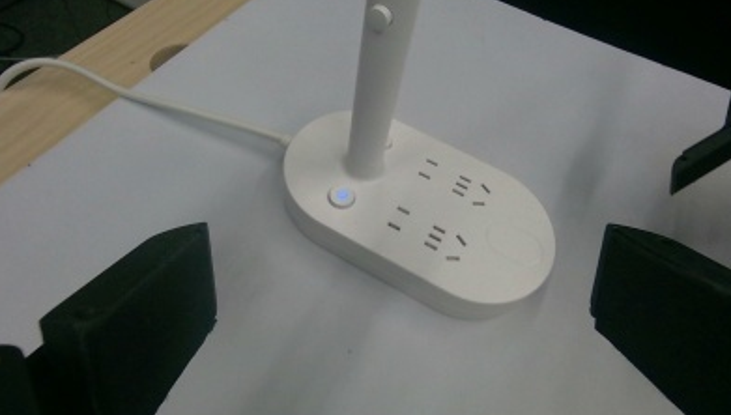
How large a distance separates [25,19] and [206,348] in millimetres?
1698

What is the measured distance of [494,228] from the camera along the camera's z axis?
24.6cm

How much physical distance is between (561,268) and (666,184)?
133 mm

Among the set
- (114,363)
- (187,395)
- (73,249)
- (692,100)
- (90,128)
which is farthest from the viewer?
(692,100)

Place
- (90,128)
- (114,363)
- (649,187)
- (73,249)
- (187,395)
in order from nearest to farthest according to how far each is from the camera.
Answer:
(114,363) < (187,395) < (73,249) < (90,128) < (649,187)

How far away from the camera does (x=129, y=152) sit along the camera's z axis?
0.933ft

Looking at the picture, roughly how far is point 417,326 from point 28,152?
0.31 meters

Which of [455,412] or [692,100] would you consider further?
[692,100]

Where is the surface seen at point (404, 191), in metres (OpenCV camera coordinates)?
(0.024, -0.010, 0.254)

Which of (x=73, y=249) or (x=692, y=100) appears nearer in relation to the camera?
(x=73, y=249)

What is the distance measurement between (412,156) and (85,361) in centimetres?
23.2

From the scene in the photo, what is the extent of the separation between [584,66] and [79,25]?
63.50 inches

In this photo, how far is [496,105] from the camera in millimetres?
348

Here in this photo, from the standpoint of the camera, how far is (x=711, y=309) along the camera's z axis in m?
0.06

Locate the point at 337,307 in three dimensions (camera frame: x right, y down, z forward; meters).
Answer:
(-0.017, 0.060, 0.242)

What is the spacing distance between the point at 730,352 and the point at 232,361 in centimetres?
21.4

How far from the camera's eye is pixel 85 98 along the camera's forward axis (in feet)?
1.09

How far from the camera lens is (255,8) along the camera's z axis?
0.38 metres

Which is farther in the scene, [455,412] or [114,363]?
[455,412]

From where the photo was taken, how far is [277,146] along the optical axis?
0.30m

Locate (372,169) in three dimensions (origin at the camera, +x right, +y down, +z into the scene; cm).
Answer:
(0.5, -2.3, 24.8)

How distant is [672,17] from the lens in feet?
1.53

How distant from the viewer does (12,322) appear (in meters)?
0.22
